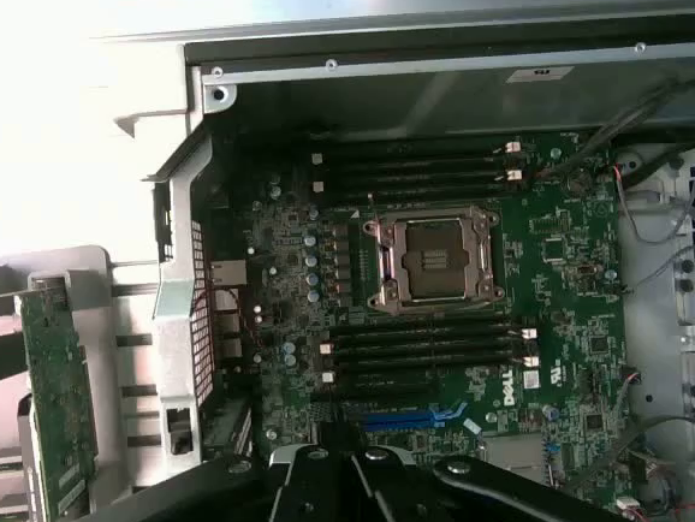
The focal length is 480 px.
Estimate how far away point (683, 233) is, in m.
0.36
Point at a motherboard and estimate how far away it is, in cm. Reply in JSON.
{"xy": [428, 288], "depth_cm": 35.3}
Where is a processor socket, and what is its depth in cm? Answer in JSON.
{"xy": [434, 265], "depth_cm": 35.3}
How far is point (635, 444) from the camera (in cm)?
35.7
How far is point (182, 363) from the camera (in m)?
0.20
